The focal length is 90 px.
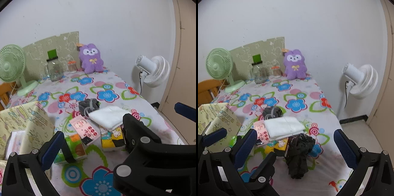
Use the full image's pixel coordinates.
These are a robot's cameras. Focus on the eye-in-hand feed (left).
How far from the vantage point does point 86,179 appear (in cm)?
12.7

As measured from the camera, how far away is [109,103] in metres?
0.31

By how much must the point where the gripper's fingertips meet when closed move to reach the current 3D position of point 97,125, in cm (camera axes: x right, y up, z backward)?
(-0.8, -2.8, -11.3)

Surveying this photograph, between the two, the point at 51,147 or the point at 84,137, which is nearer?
the point at 51,147

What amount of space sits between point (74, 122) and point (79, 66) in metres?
0.51

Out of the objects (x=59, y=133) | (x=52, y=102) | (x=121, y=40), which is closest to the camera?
(x=59, y=133)

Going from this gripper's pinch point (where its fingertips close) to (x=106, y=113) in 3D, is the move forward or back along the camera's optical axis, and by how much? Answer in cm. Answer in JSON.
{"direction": "forward", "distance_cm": 8.6}

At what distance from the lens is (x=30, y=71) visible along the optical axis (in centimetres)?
53.2

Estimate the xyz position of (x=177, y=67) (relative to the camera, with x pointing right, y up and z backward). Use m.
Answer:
(0.926, 0.392, -0.749)

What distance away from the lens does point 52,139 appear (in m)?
0.09

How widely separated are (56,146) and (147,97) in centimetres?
123.3

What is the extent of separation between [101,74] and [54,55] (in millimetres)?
294

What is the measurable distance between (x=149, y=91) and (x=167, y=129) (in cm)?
97.9

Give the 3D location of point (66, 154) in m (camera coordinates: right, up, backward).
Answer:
(-0.064, -0.110, -0.152)

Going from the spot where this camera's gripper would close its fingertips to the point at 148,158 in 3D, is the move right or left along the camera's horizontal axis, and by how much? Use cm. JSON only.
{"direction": "right", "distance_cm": 2.8}

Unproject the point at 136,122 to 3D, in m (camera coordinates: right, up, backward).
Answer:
(0.035, -0.022, -0.078)

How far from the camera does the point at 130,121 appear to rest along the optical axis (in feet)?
0.28

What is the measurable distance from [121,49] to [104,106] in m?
0.58

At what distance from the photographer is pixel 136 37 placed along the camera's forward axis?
61.6 centimetres

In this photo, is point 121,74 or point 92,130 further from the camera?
point 121,74

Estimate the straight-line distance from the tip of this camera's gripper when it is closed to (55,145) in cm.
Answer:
6.9

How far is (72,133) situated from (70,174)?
4.30 inches

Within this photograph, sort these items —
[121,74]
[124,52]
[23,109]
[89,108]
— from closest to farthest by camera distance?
[23,109] → [89,108] → [124,52] → [121,74]

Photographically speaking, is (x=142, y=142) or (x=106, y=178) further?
(x=106, y=178)

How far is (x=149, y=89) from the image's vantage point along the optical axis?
1.02 meters

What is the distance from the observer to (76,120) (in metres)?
0.25

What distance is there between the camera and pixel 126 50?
0.67 metres
